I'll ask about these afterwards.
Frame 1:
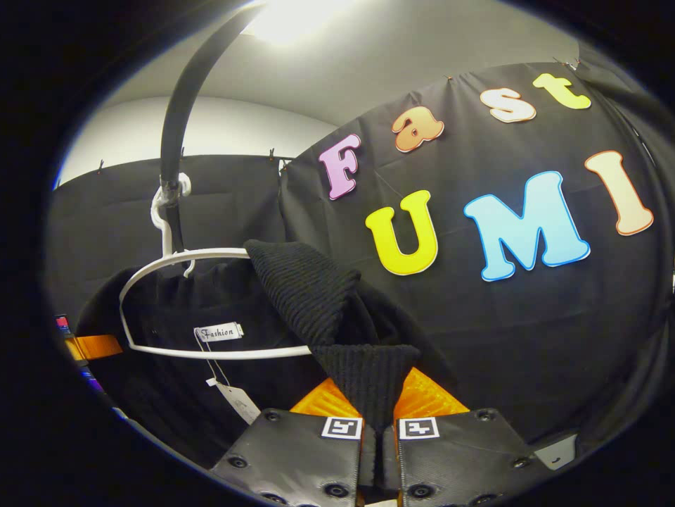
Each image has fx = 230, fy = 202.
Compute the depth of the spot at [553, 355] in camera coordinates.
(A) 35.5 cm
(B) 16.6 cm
A
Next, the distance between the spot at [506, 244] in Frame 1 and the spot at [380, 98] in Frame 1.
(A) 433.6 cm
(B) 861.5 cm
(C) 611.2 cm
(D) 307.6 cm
D
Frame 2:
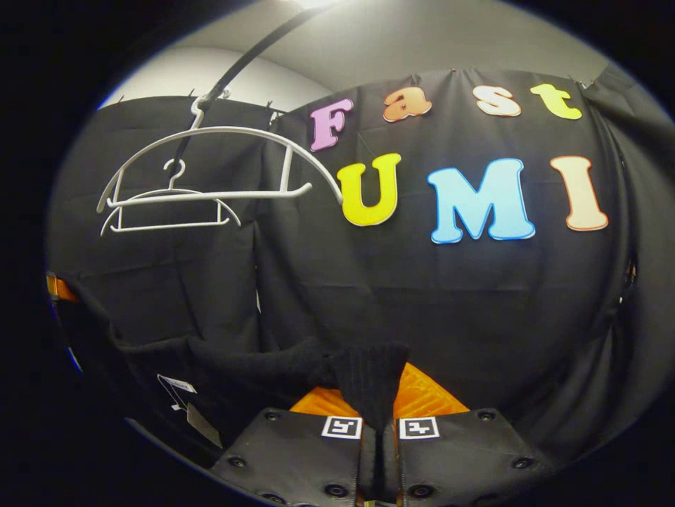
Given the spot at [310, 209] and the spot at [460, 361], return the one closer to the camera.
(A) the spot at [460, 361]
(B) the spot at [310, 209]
A
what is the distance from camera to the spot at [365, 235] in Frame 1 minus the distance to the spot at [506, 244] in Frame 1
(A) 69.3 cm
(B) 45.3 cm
B
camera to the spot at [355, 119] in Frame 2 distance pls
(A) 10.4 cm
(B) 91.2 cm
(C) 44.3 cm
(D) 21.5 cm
B
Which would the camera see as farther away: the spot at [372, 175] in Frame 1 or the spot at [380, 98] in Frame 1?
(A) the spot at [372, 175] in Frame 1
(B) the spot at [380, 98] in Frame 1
B
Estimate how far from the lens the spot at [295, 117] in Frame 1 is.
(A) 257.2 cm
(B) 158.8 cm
A
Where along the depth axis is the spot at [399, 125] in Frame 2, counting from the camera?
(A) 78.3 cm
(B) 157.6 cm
A
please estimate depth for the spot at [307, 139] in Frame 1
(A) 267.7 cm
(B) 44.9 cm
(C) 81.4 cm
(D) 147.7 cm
A
